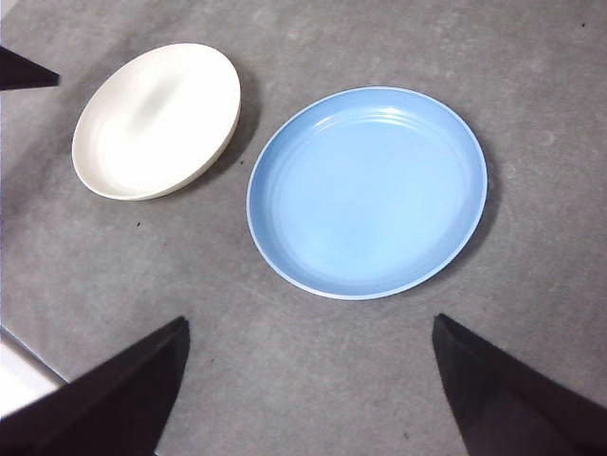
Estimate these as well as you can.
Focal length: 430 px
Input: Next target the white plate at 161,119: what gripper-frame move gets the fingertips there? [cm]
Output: 16.7 to the left; 1.0 up; 38.7 forward
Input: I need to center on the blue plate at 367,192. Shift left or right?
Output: right
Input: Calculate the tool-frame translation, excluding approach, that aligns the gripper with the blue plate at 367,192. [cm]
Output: 4.9 to the right; 3.5 down
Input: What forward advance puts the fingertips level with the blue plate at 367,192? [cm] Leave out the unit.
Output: 25.5
